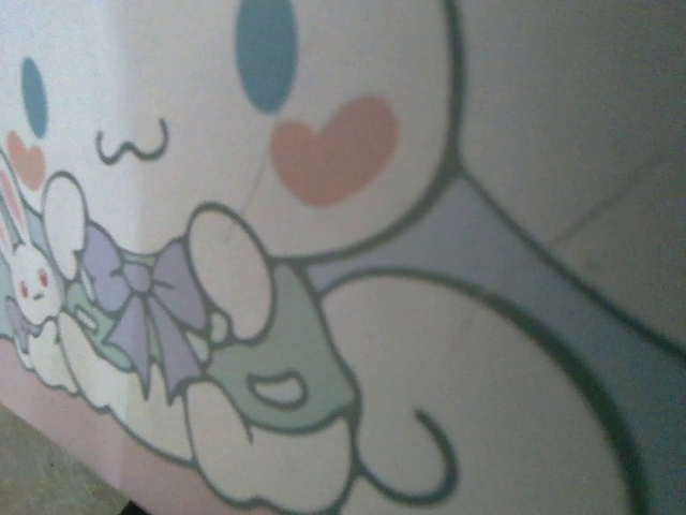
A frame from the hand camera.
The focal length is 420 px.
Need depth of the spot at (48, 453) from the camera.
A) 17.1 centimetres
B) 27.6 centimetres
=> B)
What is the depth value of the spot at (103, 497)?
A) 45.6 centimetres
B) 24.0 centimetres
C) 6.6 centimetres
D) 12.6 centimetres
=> B)
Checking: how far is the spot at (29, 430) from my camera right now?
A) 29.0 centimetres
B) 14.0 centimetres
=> A)
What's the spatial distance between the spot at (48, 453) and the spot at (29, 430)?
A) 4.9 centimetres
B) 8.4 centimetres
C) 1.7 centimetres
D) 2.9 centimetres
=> D)
